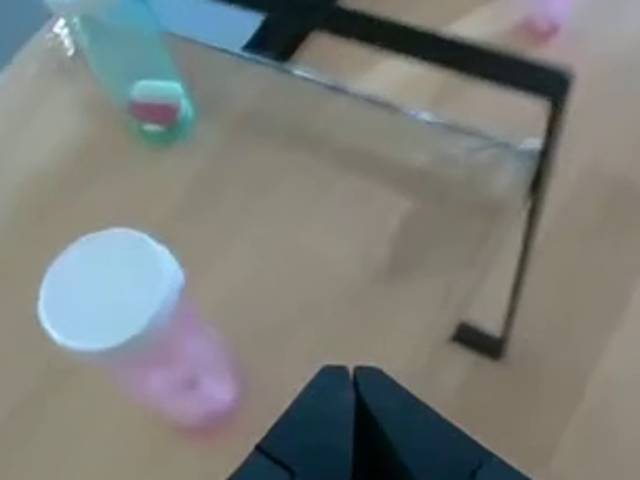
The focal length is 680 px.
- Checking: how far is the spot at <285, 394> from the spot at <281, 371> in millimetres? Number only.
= 7
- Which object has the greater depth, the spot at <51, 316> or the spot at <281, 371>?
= spot at <281, 371>
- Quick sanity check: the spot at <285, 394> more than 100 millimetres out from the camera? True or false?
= true
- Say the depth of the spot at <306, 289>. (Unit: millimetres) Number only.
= 192
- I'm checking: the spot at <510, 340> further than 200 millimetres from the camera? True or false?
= true
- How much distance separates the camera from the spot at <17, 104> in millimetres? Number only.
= 250
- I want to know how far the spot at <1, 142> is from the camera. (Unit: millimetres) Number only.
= 241
